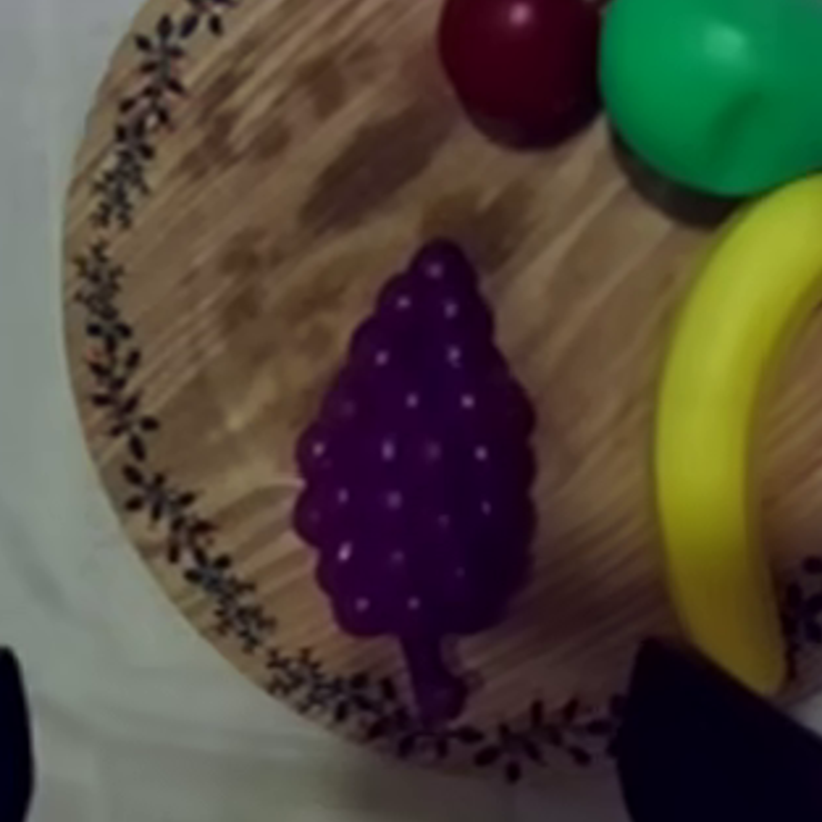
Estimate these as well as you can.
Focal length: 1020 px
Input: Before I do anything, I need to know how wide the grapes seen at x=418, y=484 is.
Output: 6.8 cm
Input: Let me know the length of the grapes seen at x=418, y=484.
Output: 13.6 cm
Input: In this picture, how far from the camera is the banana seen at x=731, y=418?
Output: 25.4 cm
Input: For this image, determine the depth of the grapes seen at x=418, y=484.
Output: 28.3 cm
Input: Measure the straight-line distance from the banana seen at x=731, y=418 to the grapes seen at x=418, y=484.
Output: 8.9 cm
